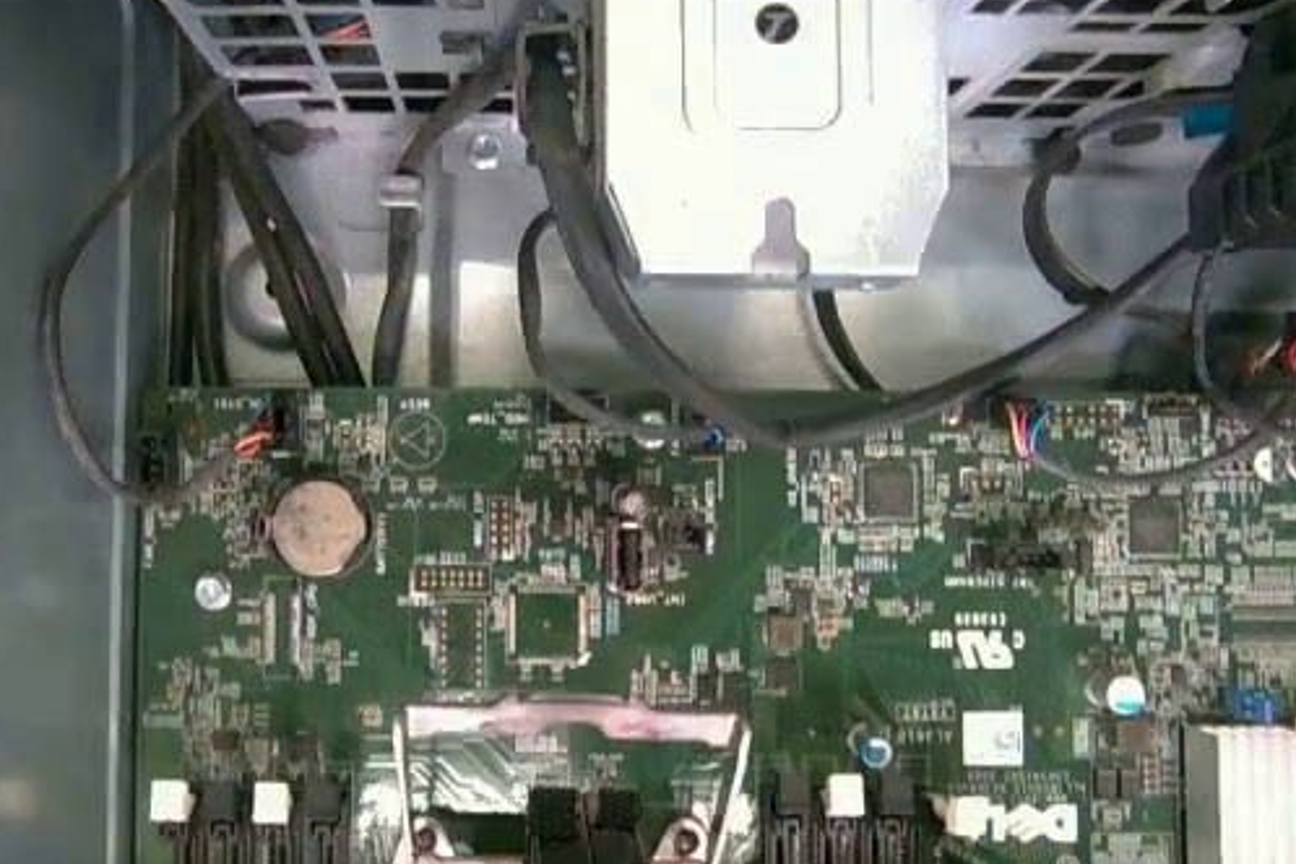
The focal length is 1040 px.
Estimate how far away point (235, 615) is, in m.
0.223
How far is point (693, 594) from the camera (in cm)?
22.3
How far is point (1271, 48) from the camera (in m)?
0.175
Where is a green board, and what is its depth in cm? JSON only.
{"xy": [904, 586], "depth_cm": 22.3}
